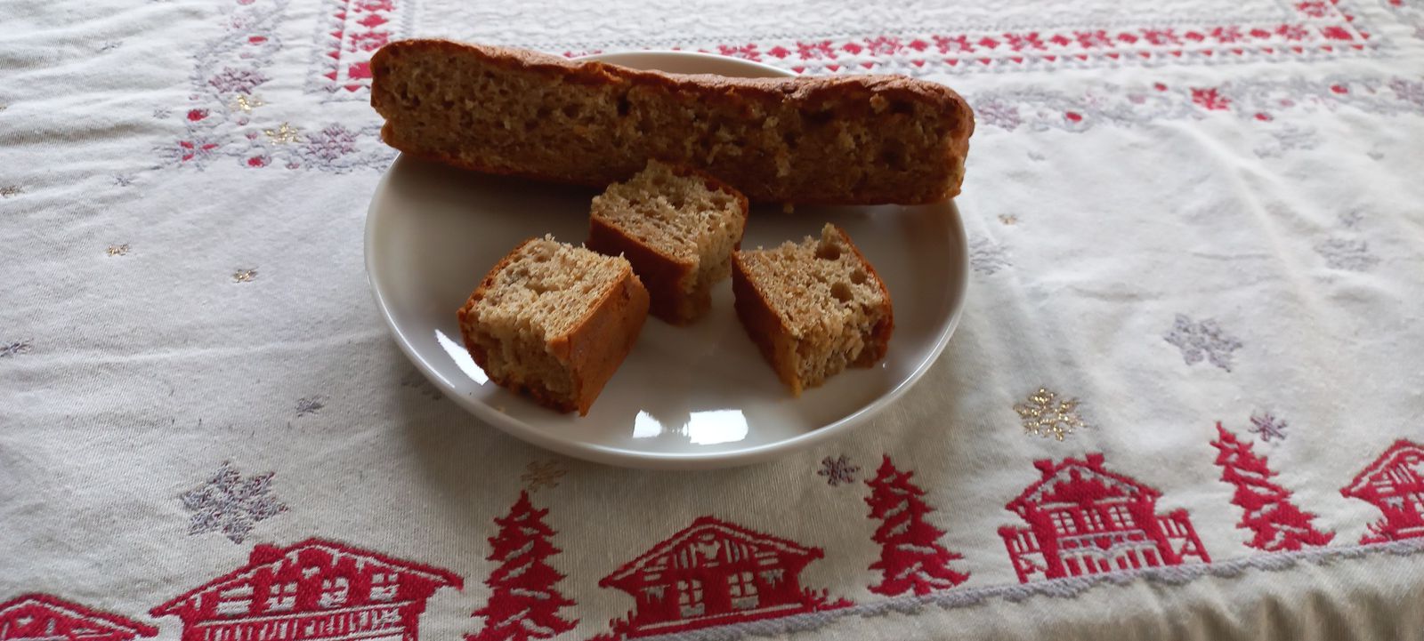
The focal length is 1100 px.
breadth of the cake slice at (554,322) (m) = 0.059
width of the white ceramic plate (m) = 0.204
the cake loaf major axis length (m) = 0.228
